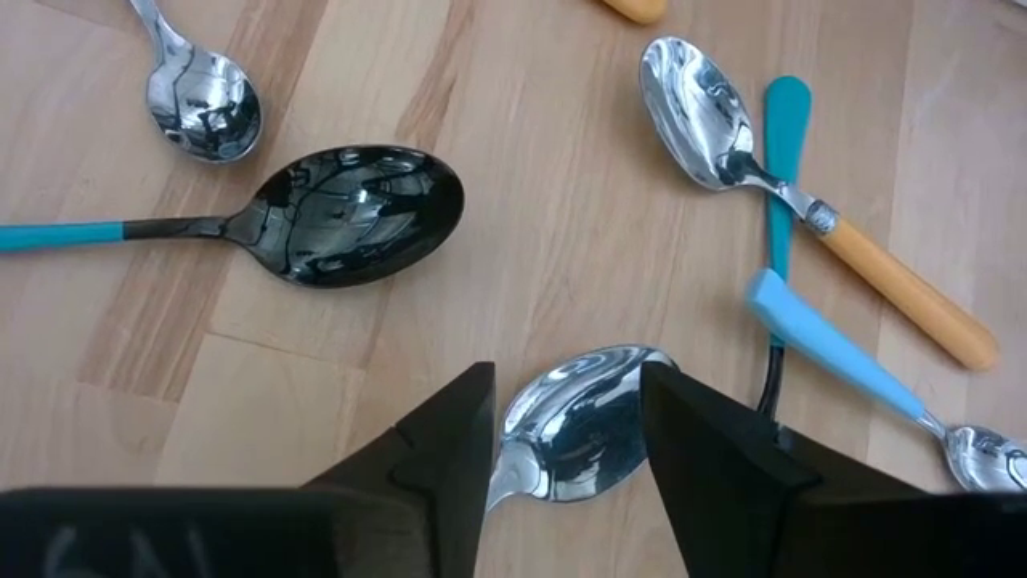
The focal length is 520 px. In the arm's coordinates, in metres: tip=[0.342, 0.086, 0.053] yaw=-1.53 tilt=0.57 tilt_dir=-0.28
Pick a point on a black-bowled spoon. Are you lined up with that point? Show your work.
Black-bowled spoon: at (347, 215)
Going straight down, the gripper lands at: (515, 382)
Error right in the image ≈ -0.051 m
Error up in the image ≈ 0.045 m
Image right, in the arm's axes = (cos(yaw), sin(yaw)) = (cos(-1.53), sin(-1.53)) = (0.041, -0.999)
Image up, in the arm's axes = (-sin(yaw), cos(yaw)) = (0.999, 0.041)
Move = error right × image right + error up × image up = -0.051 × (0.041, -0.999) + 0.045 × (0.999, 0.041) = (0.043, 0.053) m
Goal = tip + move = (0.342, 0.086) + (0.043, 0.053) = (0.385, 0.139) m
Distance to move = √(0.043² + 0.053²) = 0.068 m
Lined up (within 0.02 m)? 0.068 ≥ 0.02, so no
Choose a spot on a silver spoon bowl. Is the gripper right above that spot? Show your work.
Silver spoon bowl: at (581, 407)
Going straight down, the gripper lands at: (515, 382)
Error right in the image ≈ 0.018 m
Error up in the image ≈ -0.008 m
Image right, in the arm's axes = (cos(yaw), sin(yaw)) = (cos(-1.53), sin(-1.53)) = (0.041, -0.999)
Image up, in the arm's axes = (-sin(yaw), cos(yaw)) = (0.999, 0.041)
Move = error right × image right + error up × image up = 0.018 × (0.041, -0.999) + (-0.008) × (0.999, 0.041) = (-0.007, -0.018) m
Goal = tip + move = (0.342, 0.086) + (-0.007, -0.018) = (0.335, 0.068) m
Distance to move = √((-0.007)² + (-0.018)²) = 0.019 m
Lined up (within 0.02 m)? 0.019 < 0.02, so yes
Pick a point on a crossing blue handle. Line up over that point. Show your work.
Crossing blue handle: at (783, 145)
Going straight down, the gripper lands at: (515, 382)
Error right in the image ≈ 0.109 m
Error up in the image ≈ 0.093 m
Image right, in the arm's axes = (cos(yaw), sin(yaw)) = (cos(-1.53), sin(-1.53)) = (0.041, -0.999)
Image up, in the arm's axes = (-sin(yaw), cos(yaw)) = (0.999, 0.041)
Move = error right × image right + error up × image up = 0.109 × (0.041, -0.999) + 0.093 × (0.999, 0.041) = (0.097, -0.105) m
Goal = tip + move = (0.342, 0.086) + (0.097, -0.105) = (0.439, -0.019) m
Distance to move = √(0.097² + (-0.105)²) = 0.143 m
Lined up before moving (within 0.02 m)? 0.143 ≥ 0.02, so no
